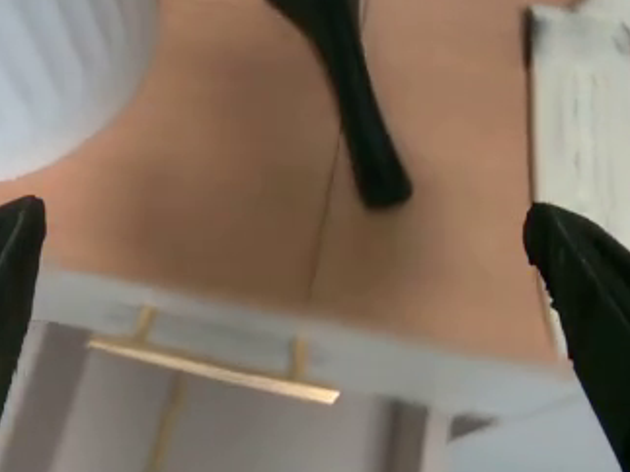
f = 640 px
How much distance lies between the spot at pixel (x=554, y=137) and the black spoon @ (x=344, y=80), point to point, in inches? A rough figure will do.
4 inches.
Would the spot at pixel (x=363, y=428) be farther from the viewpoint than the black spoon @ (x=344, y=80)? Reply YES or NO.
YES.
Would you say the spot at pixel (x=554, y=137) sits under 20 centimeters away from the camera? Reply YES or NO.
NO.
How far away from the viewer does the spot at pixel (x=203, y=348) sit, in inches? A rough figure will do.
16 inches.
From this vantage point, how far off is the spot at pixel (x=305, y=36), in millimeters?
328 millimeters.
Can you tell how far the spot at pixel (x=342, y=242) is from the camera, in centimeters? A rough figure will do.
29 centimeters.
